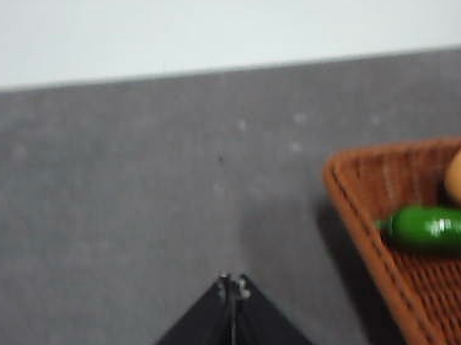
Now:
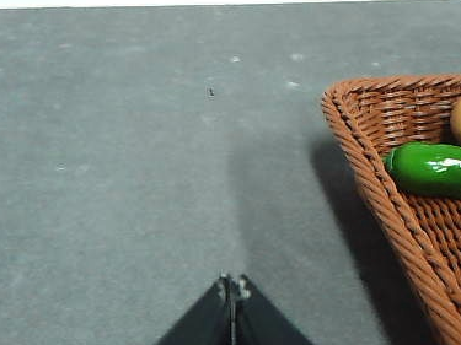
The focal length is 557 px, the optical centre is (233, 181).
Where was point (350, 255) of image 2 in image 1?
[358, 319]
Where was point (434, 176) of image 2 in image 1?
[430, 238]
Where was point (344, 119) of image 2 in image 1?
[343, 191]
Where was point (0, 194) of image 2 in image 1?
[31, 275]
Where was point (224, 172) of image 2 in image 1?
[236, 240]
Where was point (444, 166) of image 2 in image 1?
[437, 229]
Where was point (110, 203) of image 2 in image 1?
[131, 278]
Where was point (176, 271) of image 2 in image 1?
hidden
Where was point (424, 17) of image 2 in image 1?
[420, 69]
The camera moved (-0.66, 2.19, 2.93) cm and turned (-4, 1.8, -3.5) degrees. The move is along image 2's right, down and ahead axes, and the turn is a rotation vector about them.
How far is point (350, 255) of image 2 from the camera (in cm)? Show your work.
Match in image 1: (358, 319)
Lens distortion: small
With the camera's turn undone = (358, 319) rotated by (4, -1.8, 3.5) degrees = (331, 284)
Shift in y = 284 - 255 = 29 px
Pixels from centre = 284 - 181 = 103 px
Depth = (focal length × move down - pixels from centre × move ahead) / shift = (557 × 2.19 - 103 × 2.93) / 29 = (1219.83 - 301.79) / 29 = 918.04 / 29 = 31.7 cm
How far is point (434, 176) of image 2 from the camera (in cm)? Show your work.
Match in image 1: (430, 238)
Lens distortion: small
With the camera's turn undone = (430, 238) rotated by (4, -1.8, 3.5) degrees = (407, 210)
Shift in y = 210 - 176 = 34 px
Pixels from centre = 210 - 181 = 29 px
Depth = (focal length × move down - pixels from centre × move ahead) / shift = (557 × 2.19 - 29 × 2.93) / 34 = (1219.83 - 84.97) / 34 = 1134.86 / 34 = 33.4 cm
